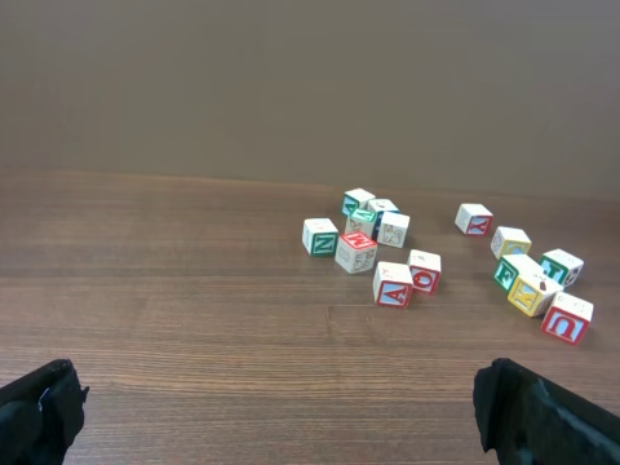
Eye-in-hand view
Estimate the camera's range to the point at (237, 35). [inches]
20.4 in
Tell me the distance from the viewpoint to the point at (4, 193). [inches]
19.8 in
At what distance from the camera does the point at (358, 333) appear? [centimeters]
35.8 cm
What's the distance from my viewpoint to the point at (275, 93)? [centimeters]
56.1 cm
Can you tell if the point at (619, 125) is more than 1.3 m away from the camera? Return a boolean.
false
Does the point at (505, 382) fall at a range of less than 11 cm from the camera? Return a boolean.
true
